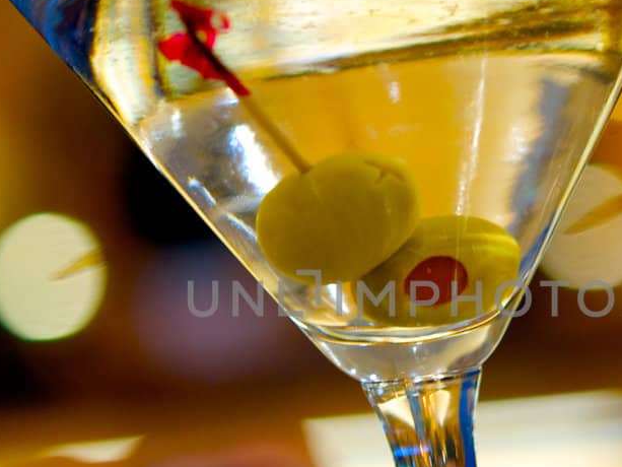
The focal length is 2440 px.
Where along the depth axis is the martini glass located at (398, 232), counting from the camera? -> around 35.8 cm
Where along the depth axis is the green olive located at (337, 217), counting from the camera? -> around 35.5 cm
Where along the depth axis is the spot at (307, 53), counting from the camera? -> around 34.7 cm
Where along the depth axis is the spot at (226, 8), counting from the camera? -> around 34.3 cm
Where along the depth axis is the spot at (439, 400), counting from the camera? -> around 37.6 cm
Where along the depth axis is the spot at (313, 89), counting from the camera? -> around 35.0 cm
